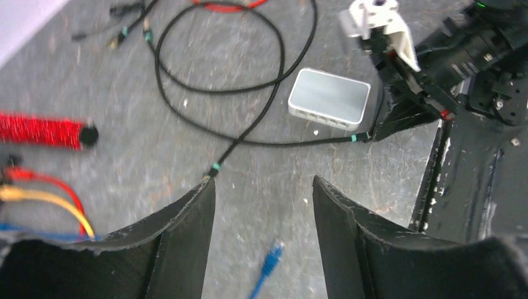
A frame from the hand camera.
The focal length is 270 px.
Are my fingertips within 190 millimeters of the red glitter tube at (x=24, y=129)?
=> no
